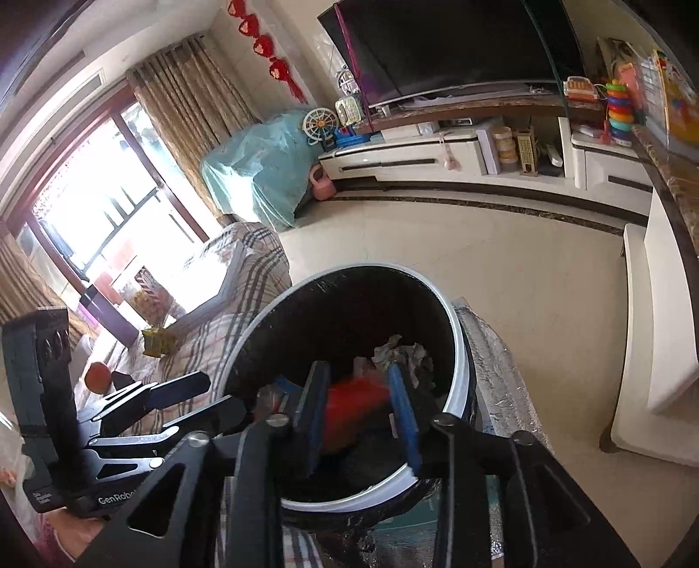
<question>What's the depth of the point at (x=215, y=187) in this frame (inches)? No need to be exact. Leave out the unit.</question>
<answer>78</answer>
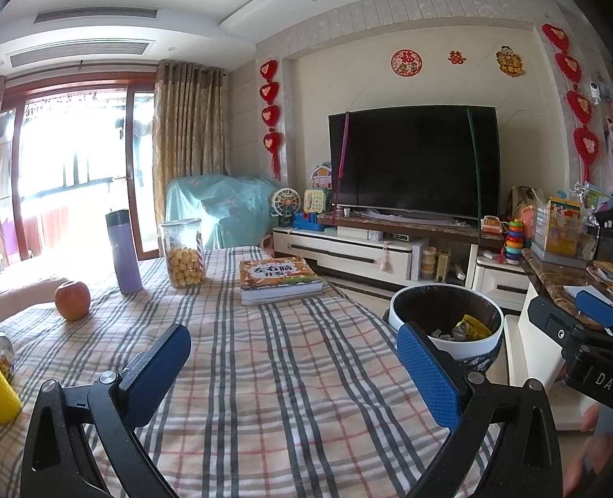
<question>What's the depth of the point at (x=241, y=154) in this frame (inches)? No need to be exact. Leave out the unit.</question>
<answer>106</answer>
